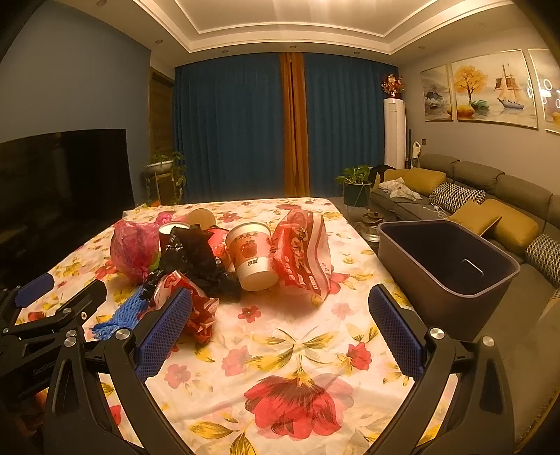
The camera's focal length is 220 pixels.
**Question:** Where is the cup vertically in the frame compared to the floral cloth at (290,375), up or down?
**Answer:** up

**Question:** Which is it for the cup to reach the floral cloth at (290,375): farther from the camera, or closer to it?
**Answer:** closer

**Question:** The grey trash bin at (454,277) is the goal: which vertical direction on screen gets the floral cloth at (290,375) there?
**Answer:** up

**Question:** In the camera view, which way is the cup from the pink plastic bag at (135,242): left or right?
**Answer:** right

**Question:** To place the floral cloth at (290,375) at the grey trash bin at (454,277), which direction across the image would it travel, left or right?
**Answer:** right

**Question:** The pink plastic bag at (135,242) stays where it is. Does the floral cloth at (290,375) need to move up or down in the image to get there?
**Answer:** up

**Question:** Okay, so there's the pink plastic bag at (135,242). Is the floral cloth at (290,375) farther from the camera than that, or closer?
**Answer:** closer

